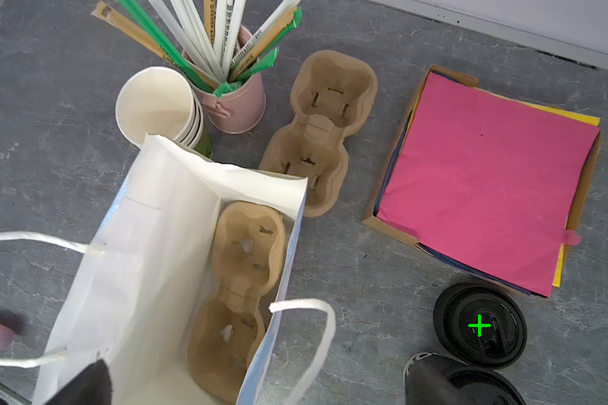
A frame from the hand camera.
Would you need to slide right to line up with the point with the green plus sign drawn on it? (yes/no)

Yes.

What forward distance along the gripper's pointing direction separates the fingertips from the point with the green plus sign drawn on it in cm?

Roughly 20.7 centimeters.

